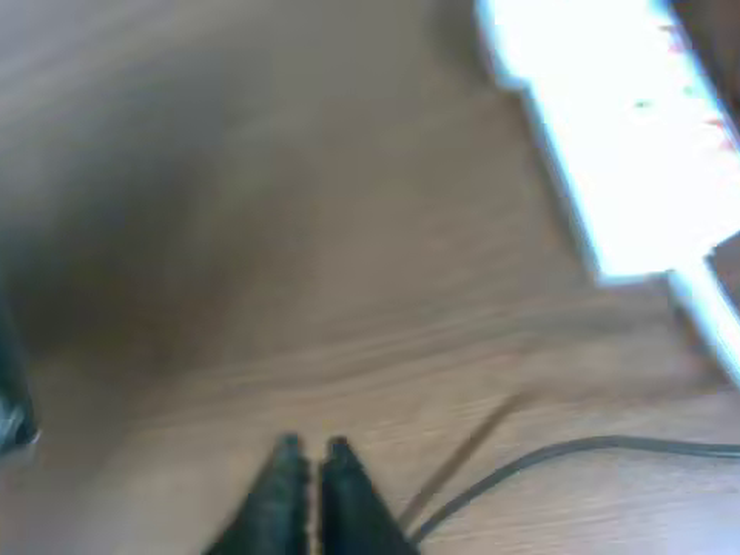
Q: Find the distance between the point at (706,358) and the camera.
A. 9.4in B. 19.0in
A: A
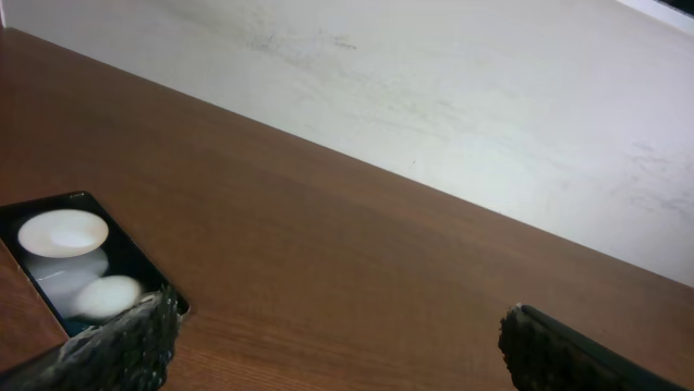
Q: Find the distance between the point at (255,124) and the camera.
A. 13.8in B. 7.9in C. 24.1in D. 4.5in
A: C
